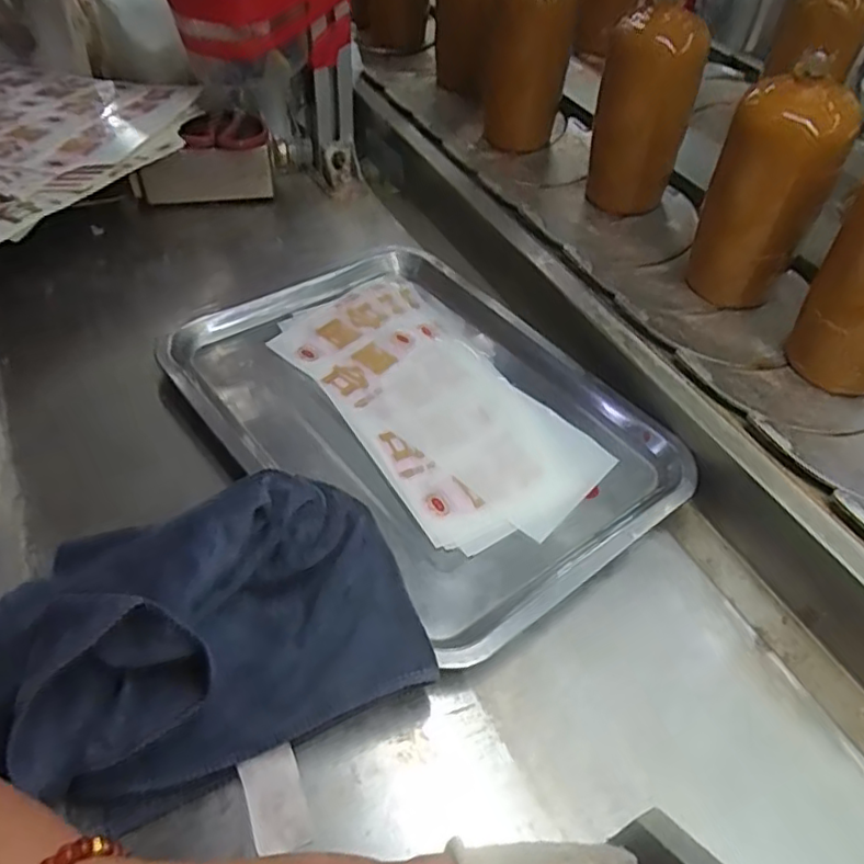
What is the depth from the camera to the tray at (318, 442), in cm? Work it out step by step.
Edge pixels: (242, 301), (554, 609)
True span parallel to the image plane ≈ 32.5 cm
Span in the image = √((554 − 242)² + (609 − 301)²) = 438 px
Focal length ≈ 680 px
Distance from the camera = focal length × true span / span in the image = 680 × 32.5 / 438 = 50.5 cm
